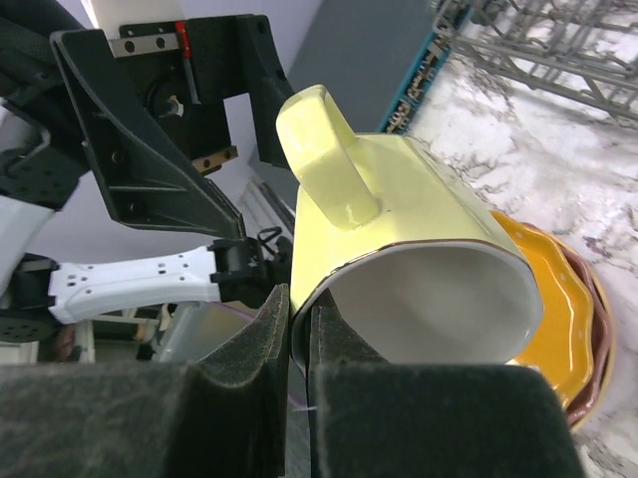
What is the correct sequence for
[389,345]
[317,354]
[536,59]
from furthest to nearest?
[536,59]
[389,345]
[317,354]

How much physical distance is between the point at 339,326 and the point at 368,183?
53 mm

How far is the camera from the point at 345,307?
0.521 ft

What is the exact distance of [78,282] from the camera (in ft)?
1.523

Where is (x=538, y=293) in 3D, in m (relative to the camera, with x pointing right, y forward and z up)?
(0.067, 0.120, -0.016)

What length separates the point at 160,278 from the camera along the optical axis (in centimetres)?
48.3

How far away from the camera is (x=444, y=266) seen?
0.158 m

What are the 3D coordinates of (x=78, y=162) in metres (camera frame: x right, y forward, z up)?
(-0.186, 0.295, 0.060)

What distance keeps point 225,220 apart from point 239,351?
0.120 metres

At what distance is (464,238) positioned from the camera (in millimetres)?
107

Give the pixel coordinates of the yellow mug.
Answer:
[419, 250]

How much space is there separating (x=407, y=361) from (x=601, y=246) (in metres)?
0.263

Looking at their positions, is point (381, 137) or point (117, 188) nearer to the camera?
point (381, 137)

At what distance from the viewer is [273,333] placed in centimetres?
9.5

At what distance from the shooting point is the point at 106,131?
0.200 meters

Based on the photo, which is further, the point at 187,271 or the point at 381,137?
the point at 187,271

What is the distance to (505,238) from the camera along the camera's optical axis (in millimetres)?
118

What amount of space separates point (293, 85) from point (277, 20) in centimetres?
10.8
